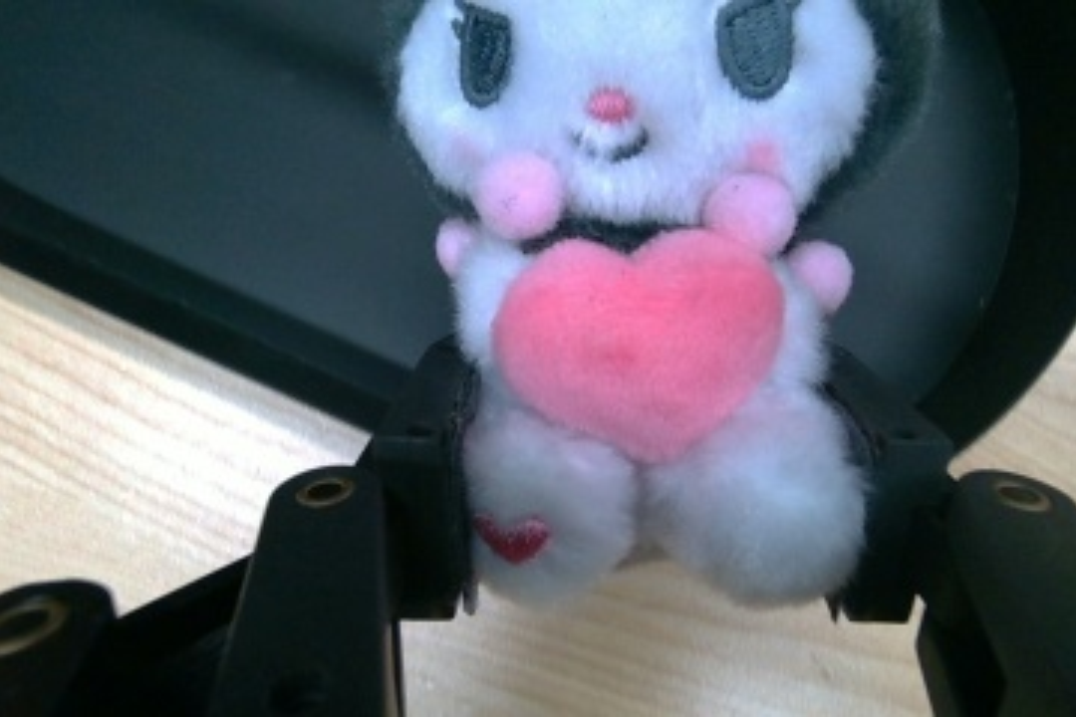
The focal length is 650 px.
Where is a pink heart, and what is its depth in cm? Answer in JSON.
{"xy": [635, 336], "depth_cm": 6.0}
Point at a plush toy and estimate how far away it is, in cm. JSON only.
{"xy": [635, 129], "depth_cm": 6.5}
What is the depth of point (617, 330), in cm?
6.0
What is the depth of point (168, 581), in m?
0.145
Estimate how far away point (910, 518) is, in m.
0.072
